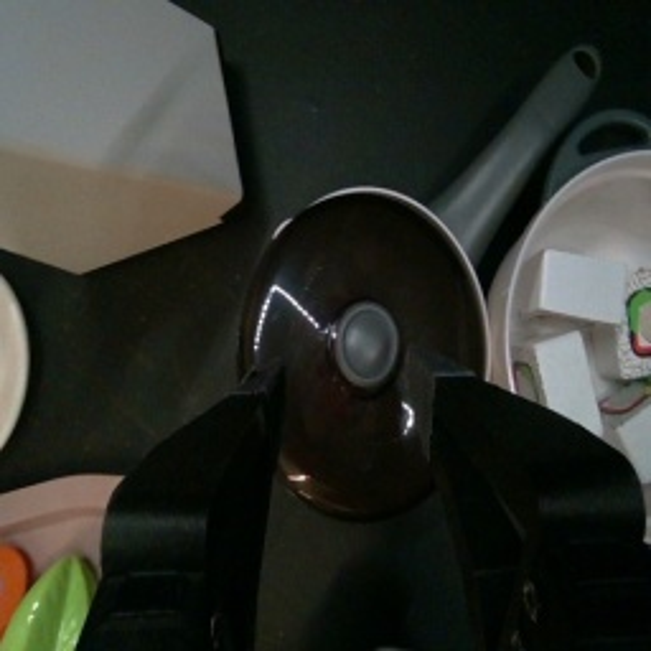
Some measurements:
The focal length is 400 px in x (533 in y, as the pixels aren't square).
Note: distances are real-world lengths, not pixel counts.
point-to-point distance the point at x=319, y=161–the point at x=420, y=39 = 7.2 cm
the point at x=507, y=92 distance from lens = 20.3 cm
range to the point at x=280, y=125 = 20.7 cm
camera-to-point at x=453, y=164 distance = 20.3 cm
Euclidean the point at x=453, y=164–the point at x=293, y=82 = 8.9 cm
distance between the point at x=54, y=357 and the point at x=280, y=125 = 14.8 cm
